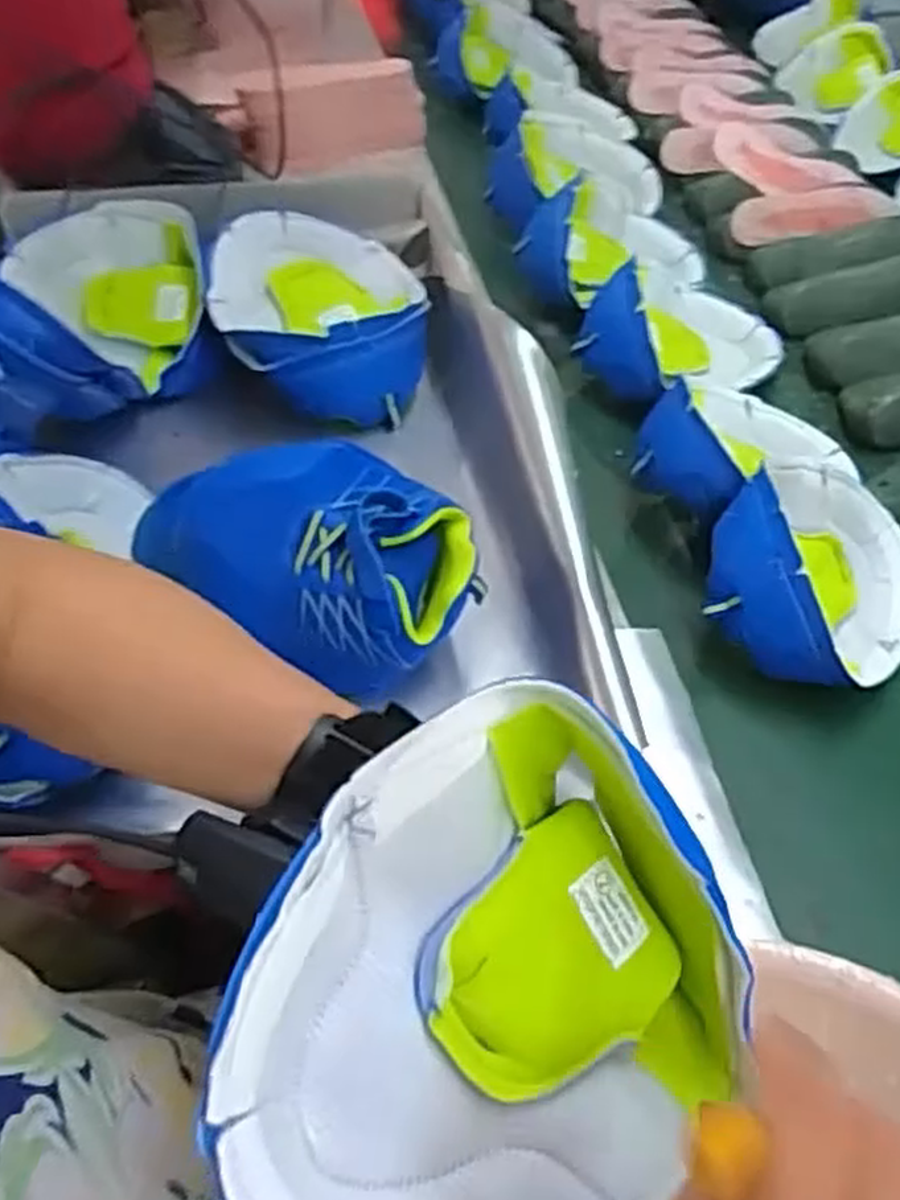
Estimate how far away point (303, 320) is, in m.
0.82
